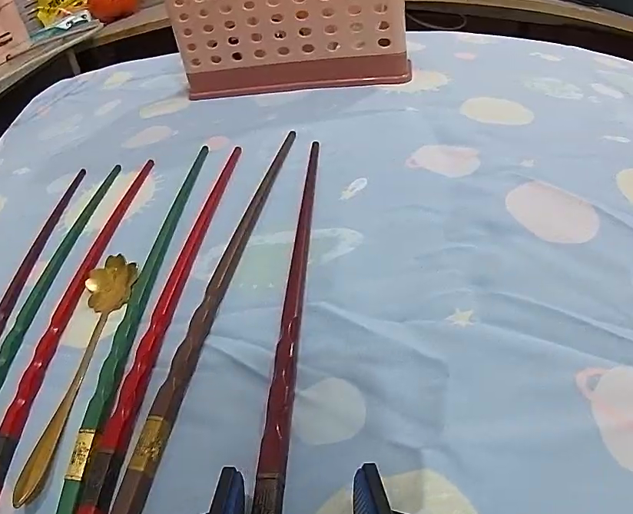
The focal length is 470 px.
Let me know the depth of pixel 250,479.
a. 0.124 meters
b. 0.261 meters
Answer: a. 0.124 meters
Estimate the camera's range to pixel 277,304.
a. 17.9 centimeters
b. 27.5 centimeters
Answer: a. 17.9 centimeters
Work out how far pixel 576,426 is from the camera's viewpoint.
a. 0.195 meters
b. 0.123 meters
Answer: b. 0.123 meters
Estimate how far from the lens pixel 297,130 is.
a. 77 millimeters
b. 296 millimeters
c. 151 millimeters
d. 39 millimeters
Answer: b. 296 millimeters
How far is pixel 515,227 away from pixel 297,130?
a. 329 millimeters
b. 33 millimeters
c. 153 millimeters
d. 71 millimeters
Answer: c. 153 millimeters
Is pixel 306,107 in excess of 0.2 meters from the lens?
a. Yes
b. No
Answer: a. Yes
